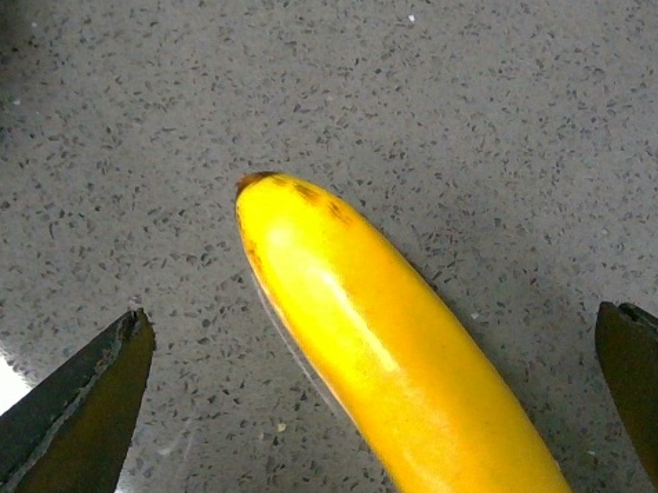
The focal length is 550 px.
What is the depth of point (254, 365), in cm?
15.6
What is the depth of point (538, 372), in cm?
15.8
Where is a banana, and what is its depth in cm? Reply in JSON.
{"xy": [457, 443], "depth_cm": 11.4}
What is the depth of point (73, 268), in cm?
16.4
